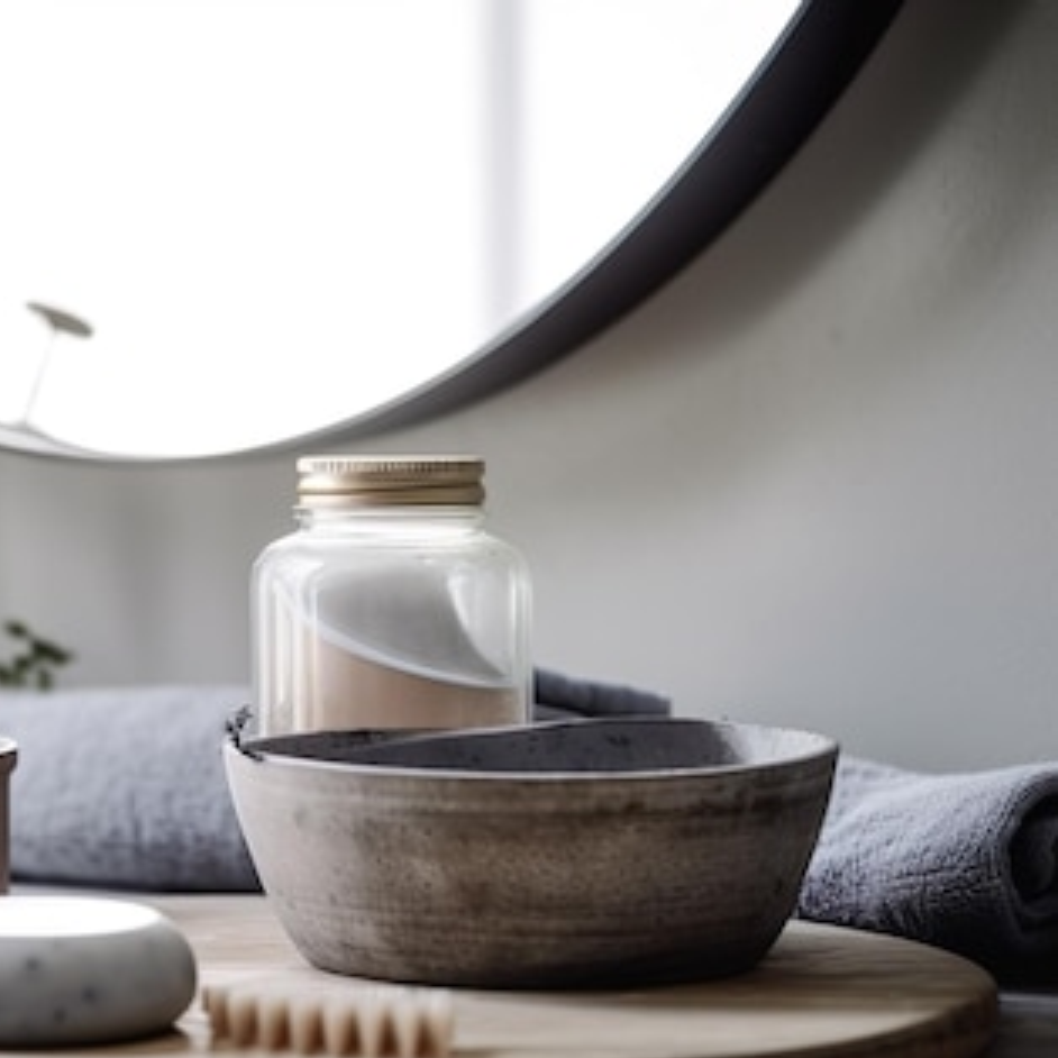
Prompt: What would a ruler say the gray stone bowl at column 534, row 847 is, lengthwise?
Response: Best guess, 0.138 m.

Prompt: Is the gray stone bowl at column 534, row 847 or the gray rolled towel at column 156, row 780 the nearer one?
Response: The gray stone bowl is closer to the camera.

